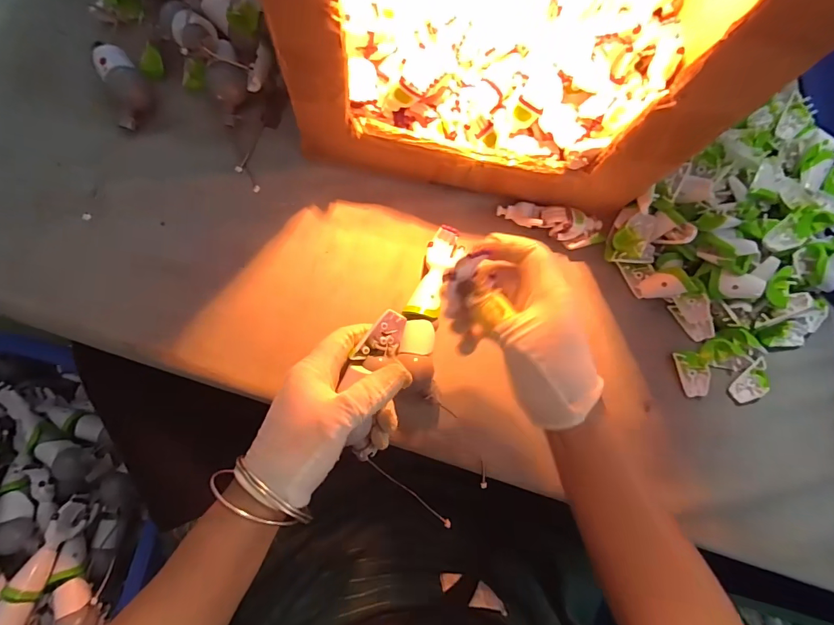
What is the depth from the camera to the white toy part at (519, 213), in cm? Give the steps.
Opposite edges: (496, 211), (543, 221)
Physical size across the line of sight ≈ 4.7 cm
Size in pixels = sqrt((543 - 496)^2 + (221 - 211)^2) = 48 px
Focal length ≈ 420 px
Distance = focal length * physical size / size in pixels = 420 * 4.7 / 48 = 41.1 cm
